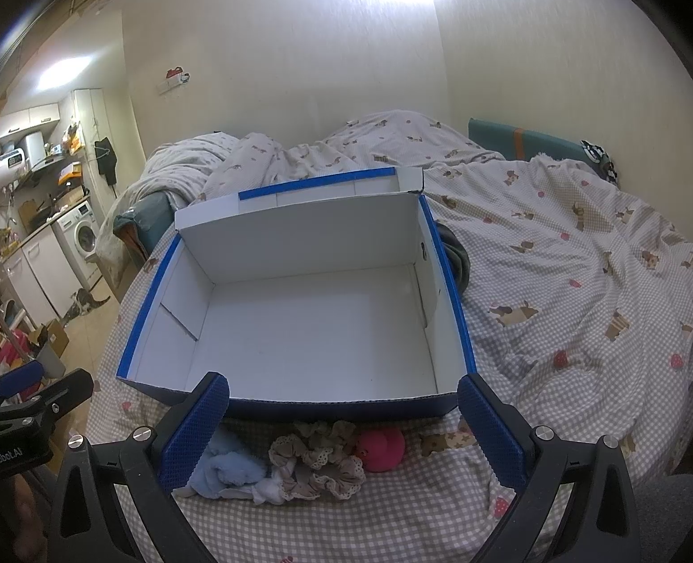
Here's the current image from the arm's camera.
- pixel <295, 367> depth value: 12.4 in.
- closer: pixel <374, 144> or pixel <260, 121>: Pixel <374, 144>.
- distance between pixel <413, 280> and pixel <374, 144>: 39.4 in.
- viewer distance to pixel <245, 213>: 12.8 in.
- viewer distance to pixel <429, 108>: 59.9 in.
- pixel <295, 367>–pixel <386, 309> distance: 5.4 in.
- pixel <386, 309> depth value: 13.9 in.
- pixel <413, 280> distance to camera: 14.7 in.
